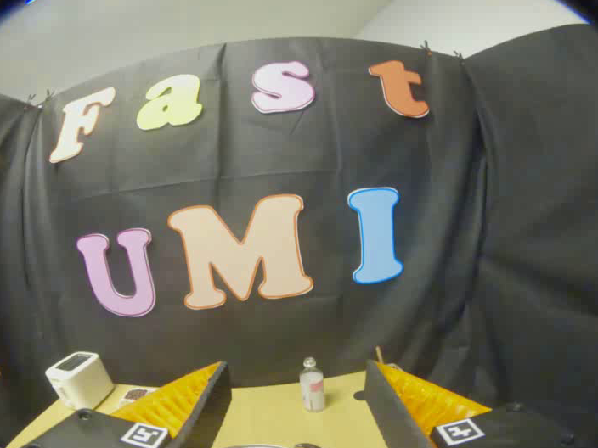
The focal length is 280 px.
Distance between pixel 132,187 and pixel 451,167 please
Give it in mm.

Approximately 1060 mm.

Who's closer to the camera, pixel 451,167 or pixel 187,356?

Pixel 187,356.

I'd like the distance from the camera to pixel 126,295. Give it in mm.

Approximately 704 mm.

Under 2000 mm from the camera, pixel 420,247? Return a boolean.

True

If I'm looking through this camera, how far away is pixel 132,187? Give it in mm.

Approximately 733 mm.

